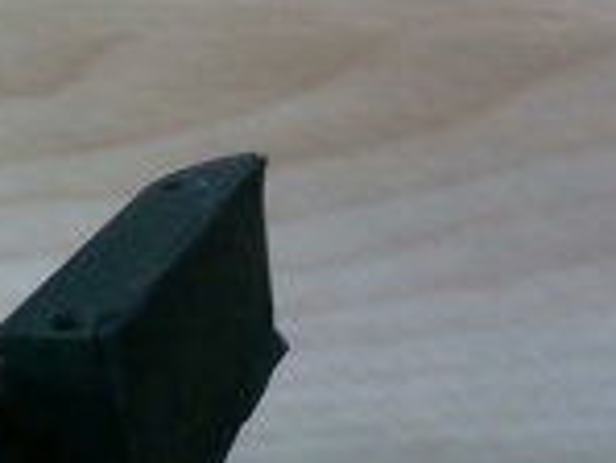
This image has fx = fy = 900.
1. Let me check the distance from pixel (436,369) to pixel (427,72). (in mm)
56 millimeters
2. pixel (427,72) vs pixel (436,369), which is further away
Pixel (427,72)
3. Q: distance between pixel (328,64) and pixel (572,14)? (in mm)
47 millimeters
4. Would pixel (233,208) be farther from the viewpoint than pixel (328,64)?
No
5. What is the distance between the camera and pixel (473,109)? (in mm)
157 millimeters
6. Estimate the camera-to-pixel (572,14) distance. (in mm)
161 millimeters
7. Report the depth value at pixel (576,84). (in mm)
154 millimeters
